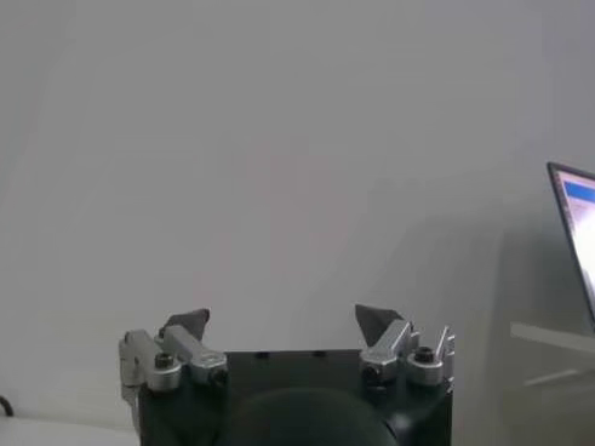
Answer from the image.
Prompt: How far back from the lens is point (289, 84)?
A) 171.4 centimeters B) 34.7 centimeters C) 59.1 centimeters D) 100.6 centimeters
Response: C

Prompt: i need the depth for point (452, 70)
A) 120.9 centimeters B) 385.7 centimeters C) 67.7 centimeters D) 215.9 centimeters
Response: C

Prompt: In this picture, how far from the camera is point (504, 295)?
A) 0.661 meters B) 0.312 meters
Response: A

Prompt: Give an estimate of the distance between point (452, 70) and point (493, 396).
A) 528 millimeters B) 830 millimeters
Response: A

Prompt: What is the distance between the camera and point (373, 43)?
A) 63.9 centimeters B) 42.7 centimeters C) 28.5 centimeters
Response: A

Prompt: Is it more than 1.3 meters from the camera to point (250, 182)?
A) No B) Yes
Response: A

